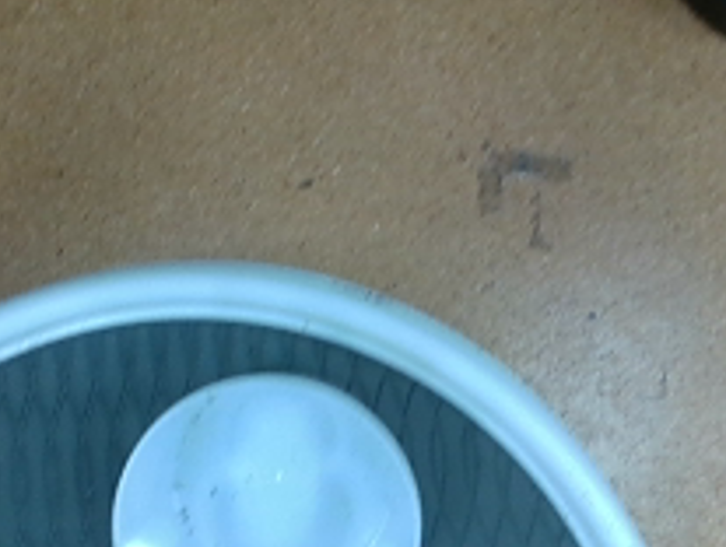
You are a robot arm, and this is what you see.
How far is the cup near column 268, row 513 from me, looking through this camera?
A) 25.5 inches
B) 12.6 inches
-> B
If I drew a straight line from the spot at column 61, row 447 to the cup near column 268, row 513, how long would it be?
A) 0.8 inches
B) 2.7 inches
C) 5.0 inches
D) 1.5 inches
-> B
In terms of distance to the camera, which is greater: the spot at column 313, row 499 or the spot at column 384, row 156?
A) the spot at column 384, row 156
B) the spot at column 313, row 499
-> A
How far does the spot at column 555, row 170 sit from the spot at column 429, row 538?
A) 2.7 inches
B) 5.1 inches
C) 9.6 inches
-> C
